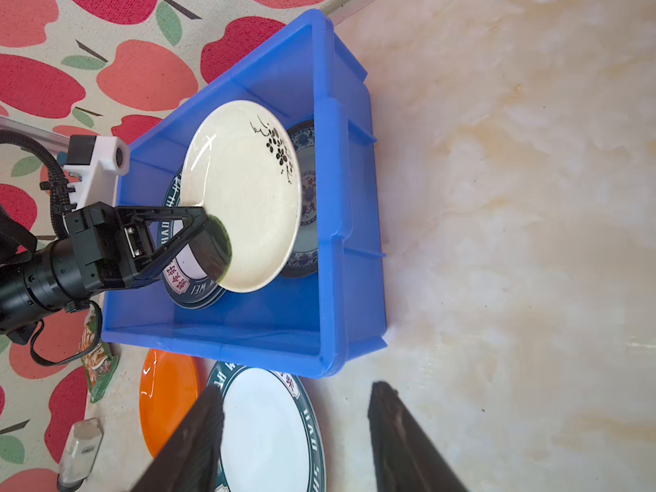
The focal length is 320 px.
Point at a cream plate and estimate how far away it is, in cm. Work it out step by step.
Location: (240, 178)
Edge pixels: (208, 115), (281, 268)
Size in pixels = sqrt((281 - 208)**2 + (268 - 115)**2) = 170 px
Actual size ~ 14.7 cm
Distance = focal length * actual size / size in pixels = 320 * 14.7 / 170 = 27.7 cm
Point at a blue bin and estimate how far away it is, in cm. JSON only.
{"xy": [304, 324], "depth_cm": 31.5}
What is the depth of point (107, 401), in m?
0.583
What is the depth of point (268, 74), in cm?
29.6
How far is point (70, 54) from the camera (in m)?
0.480
